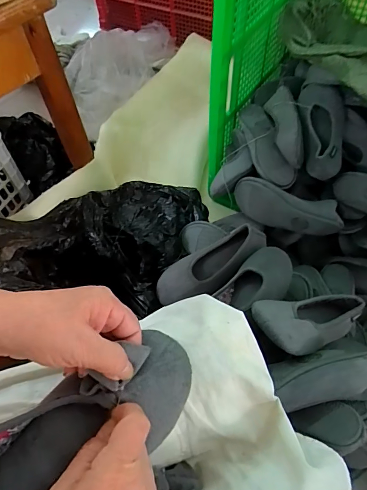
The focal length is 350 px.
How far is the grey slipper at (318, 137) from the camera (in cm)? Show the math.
Opposite edges: (316, 83), (329, 179)
Real span across the line of sight ≈ 20.8 cm
Apparent span = √((329 - 316)² + (179 - 83)²) = 97 px
Depth = focal length · real span / apparent span = 350 · 20.8 / 97 = 75.1 cm
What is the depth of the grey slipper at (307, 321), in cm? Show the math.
Opposite edges: (251, 314), (364, 306)
Real span across the line of sight ≈ 17.9 cm
Apparent span = √((364 - 251)² + (314 - 306)²) = 113 px
Depth = focal length · real span / apparent span = 350 · 17.9 / 113 = 55.4 cm
